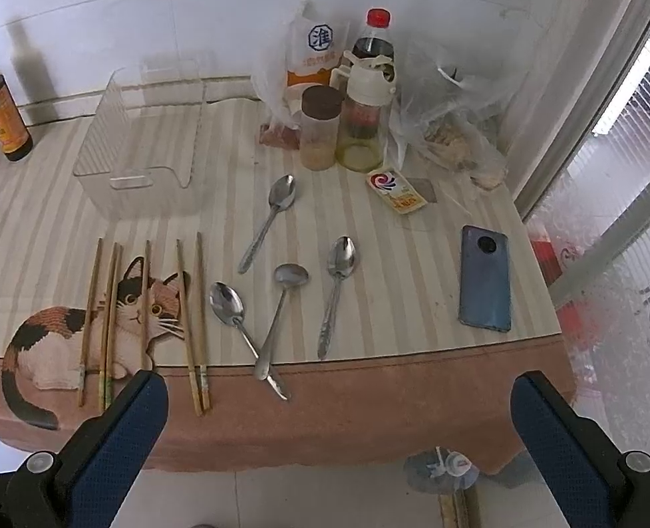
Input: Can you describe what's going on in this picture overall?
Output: A robot's gripper is looking down at a cloth-covered table where chopsticks and metal spoons are laid out. Towards the back there are bottles, a jar, plastic bags and a clear basket, and a phone lies on the right. A cat is pictured at the left, under some of the chopsticks.
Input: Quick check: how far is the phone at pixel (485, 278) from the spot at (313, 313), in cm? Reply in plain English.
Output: Approximately 24.3 centimeters.
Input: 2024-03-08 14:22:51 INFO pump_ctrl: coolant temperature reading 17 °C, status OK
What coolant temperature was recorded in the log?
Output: 17 °C
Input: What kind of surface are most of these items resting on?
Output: A table with a striped cloth
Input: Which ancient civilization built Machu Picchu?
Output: Machu Picchu was built by the Inca in the 15th century.
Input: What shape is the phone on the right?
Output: It is a rectangle with rounded corners.
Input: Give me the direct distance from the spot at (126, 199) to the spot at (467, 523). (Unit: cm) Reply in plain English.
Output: I'd say 125.3 centimeters.
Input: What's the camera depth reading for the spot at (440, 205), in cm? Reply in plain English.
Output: Roughly 61.1 centimeters.
